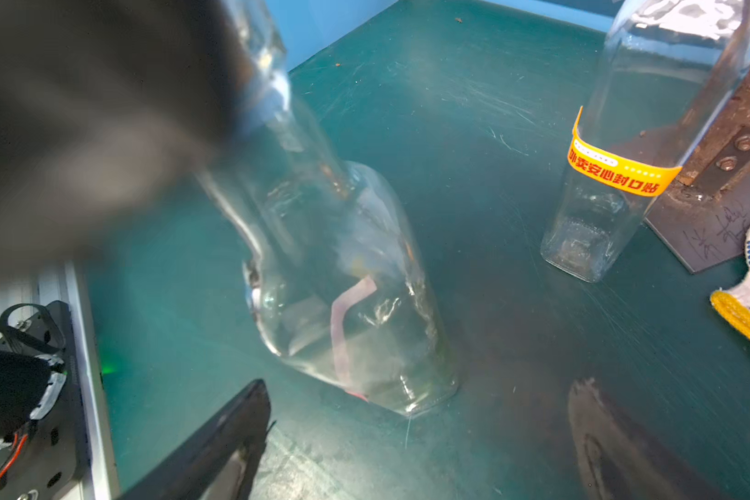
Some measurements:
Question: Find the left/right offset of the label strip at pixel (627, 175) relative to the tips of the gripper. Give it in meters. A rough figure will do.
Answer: 0.12 right

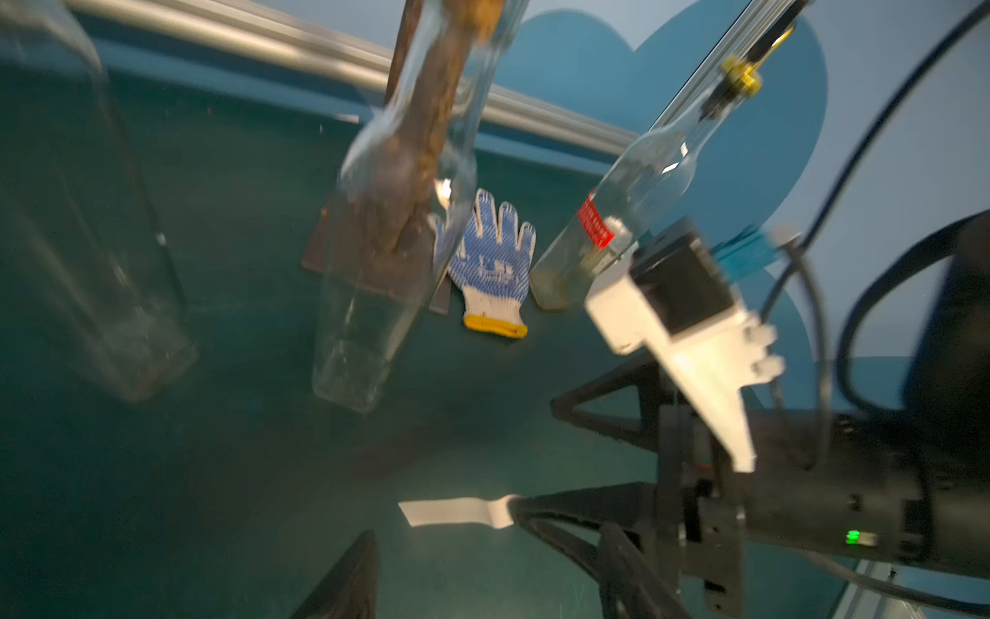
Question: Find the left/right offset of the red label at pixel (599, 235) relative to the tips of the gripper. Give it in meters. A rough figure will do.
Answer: 0.11 right

